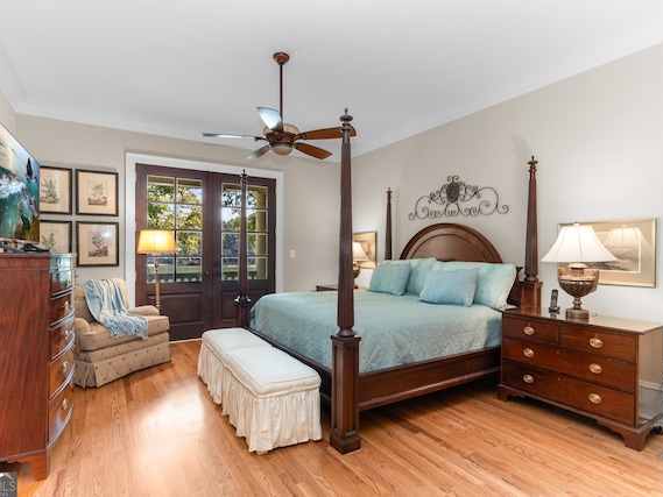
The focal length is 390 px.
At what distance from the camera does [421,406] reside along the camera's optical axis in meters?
3.03

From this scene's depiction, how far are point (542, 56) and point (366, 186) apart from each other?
9.36ft

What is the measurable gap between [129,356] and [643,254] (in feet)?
14.2

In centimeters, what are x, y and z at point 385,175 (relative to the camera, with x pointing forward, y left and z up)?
(539, -74, 102)

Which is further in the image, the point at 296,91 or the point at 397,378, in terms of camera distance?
the point at 296,91

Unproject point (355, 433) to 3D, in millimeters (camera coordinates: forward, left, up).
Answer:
(2356, -146, -1124)

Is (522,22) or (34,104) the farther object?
(34,104)

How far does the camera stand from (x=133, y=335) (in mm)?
3619

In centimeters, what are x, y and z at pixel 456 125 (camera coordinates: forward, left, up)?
(437, -138, 137)

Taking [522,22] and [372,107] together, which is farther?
[372,107]

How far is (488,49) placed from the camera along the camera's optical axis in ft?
10.3

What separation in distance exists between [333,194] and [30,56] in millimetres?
4026

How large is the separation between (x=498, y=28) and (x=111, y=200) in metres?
4.26

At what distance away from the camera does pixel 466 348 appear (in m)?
3.08

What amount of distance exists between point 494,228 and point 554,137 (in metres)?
0.97

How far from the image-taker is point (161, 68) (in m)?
3.31

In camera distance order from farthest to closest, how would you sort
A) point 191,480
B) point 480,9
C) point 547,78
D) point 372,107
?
point 372,107, point 547,78, point 480,9, point 191,480

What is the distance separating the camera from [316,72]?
11.3 ft

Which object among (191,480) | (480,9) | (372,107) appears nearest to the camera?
(191,480)

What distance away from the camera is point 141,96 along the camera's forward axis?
12.8 ft

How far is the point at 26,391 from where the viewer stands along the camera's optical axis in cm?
187

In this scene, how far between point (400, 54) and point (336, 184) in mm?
3090

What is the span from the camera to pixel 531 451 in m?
2.37
